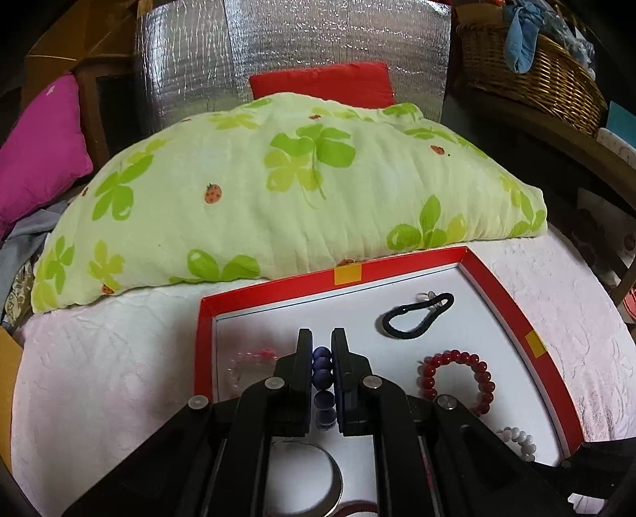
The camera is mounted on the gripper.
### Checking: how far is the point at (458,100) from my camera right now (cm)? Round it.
59 centimetres

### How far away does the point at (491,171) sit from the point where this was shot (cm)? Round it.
26 centimetres

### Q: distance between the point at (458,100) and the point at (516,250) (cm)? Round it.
67 centimetres

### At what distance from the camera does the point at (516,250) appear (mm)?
280 millimetres

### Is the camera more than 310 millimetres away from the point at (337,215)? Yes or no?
no

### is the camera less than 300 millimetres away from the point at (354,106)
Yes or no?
no

